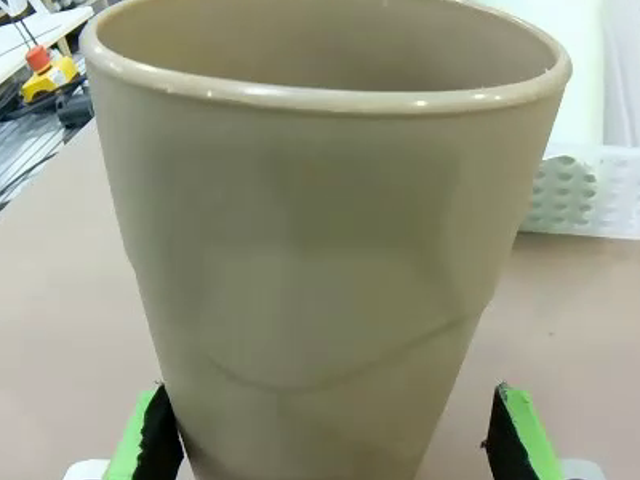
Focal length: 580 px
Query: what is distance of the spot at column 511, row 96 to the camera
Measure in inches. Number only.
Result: 2.6
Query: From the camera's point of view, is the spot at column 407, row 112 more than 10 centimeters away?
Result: no
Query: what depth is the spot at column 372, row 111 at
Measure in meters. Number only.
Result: 0.061
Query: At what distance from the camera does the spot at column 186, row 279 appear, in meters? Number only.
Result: 0.086
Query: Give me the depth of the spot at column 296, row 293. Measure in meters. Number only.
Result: 0.081
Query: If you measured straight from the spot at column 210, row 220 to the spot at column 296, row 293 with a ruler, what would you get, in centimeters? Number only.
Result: 1.6
